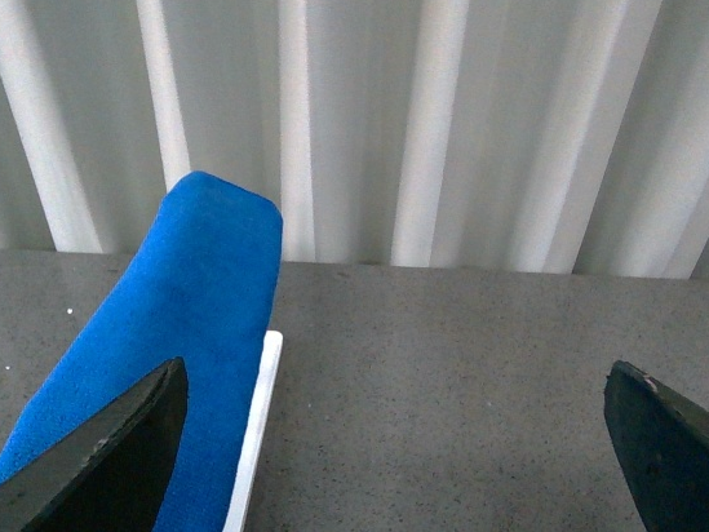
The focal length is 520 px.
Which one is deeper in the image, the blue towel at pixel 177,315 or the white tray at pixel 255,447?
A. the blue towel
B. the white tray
B
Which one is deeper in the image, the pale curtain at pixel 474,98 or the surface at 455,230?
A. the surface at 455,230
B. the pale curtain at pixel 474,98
A
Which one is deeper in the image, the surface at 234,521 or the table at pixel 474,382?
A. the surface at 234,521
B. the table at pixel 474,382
B
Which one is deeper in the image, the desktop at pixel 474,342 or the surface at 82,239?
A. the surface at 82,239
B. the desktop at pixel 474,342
A
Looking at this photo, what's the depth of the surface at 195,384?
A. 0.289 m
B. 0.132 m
A
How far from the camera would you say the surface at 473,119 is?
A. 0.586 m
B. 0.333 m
A
